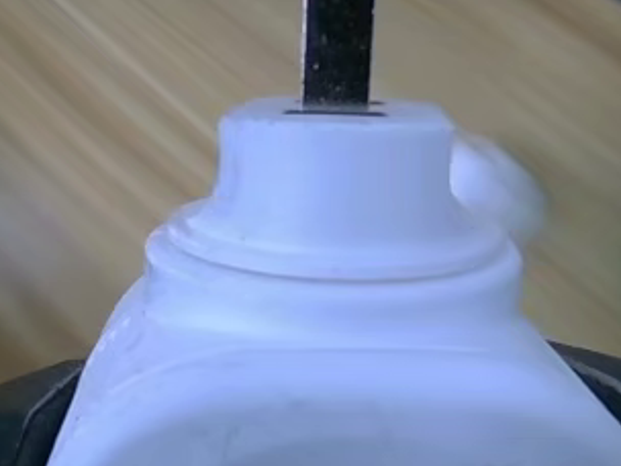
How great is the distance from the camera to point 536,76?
28.6 centimetres

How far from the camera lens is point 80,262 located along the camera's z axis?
0.27 meters

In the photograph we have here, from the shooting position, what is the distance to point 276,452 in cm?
6.4

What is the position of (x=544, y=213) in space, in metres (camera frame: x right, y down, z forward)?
(0.076, -0.006, 0.268)

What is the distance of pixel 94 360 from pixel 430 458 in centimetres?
3.5

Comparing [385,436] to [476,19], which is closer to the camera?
[385,436]

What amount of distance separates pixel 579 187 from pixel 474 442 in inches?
8.65

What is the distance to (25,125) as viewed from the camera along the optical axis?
0.968ft

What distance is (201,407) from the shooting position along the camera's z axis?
6.3cm

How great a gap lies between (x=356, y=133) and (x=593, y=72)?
0.770 ft

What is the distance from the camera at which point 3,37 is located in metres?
0.31

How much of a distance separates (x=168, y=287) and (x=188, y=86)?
0.715 ft

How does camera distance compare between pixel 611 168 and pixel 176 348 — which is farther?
pixel 611 168

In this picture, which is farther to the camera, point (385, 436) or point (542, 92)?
point (542, 92)

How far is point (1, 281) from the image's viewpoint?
0.28 m

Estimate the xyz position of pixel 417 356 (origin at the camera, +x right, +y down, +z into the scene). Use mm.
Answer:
(9, 10, 67)

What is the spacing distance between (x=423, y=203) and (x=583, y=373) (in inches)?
1.13

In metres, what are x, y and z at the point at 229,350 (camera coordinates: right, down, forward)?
(-0.007, 0.010, 0.066)

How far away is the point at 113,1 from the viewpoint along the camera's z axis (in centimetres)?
30.2

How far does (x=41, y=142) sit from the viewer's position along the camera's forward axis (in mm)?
291

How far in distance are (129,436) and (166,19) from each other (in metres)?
0.25
